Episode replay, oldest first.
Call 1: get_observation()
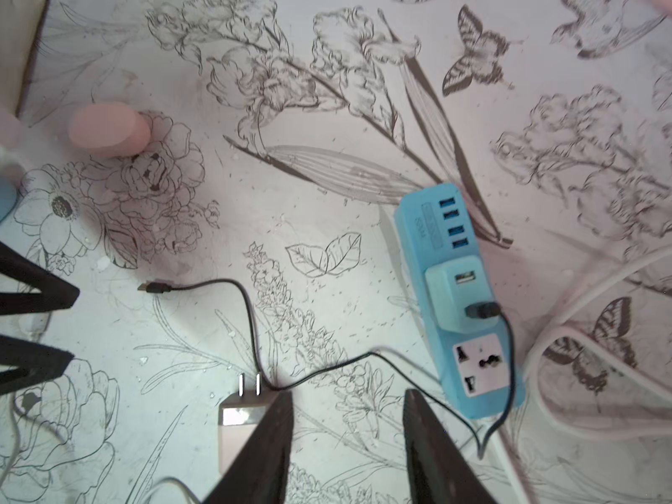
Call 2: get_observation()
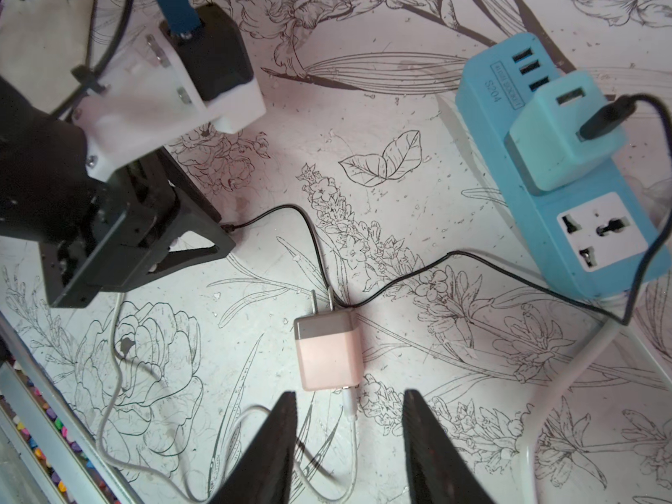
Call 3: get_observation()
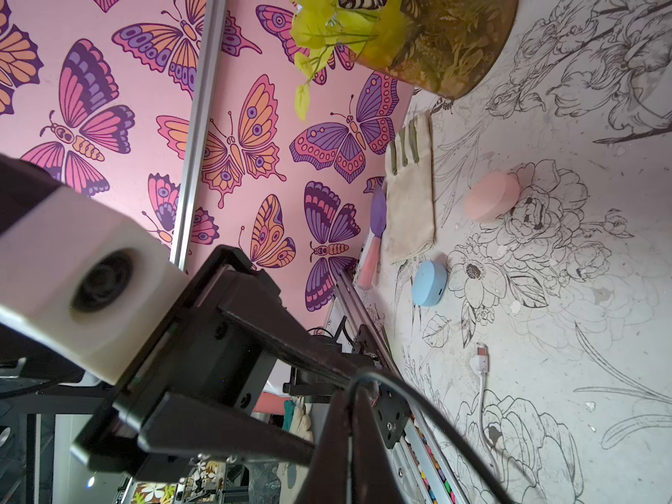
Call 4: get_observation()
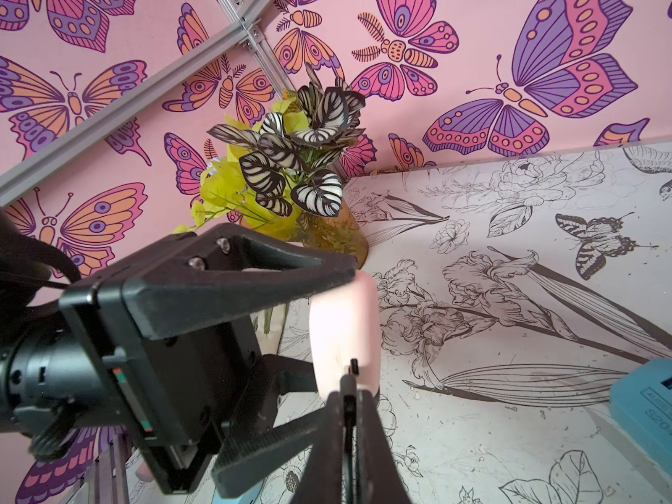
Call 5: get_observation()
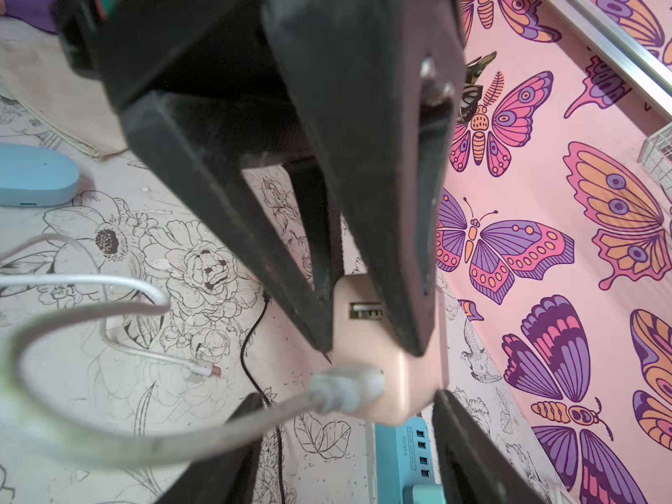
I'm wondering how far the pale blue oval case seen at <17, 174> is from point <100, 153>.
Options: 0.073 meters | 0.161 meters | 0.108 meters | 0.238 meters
0.073 meters
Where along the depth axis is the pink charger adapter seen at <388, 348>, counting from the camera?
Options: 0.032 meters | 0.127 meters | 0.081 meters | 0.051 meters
0.081 meters
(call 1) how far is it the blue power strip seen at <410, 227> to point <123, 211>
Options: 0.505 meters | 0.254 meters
0.254 meters
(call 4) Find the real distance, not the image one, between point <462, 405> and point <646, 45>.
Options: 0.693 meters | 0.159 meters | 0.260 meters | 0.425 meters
0.425 meters
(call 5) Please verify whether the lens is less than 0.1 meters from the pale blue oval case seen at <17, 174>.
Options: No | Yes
No
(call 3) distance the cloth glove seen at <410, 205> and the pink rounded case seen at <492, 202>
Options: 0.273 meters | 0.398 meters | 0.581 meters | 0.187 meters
0.187 meters
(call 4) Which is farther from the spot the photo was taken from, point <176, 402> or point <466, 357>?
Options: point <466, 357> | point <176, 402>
point <466, 357>
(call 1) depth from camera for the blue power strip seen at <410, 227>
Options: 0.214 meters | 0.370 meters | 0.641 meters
0.214 meters
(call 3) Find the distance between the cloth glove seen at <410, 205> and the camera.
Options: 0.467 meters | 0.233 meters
0.467 meters
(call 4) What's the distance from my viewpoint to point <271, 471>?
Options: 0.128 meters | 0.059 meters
0.128 meters
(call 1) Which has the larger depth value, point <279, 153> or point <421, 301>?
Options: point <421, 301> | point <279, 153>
point <279, 153>
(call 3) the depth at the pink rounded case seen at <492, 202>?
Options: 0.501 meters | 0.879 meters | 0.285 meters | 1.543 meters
0.285 meters
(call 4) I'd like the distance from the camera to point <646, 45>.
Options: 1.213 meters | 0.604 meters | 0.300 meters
0.300 meters
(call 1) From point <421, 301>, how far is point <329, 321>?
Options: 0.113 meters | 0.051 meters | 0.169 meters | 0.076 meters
0.076 meters
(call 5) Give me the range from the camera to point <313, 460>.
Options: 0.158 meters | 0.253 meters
0.253 meters
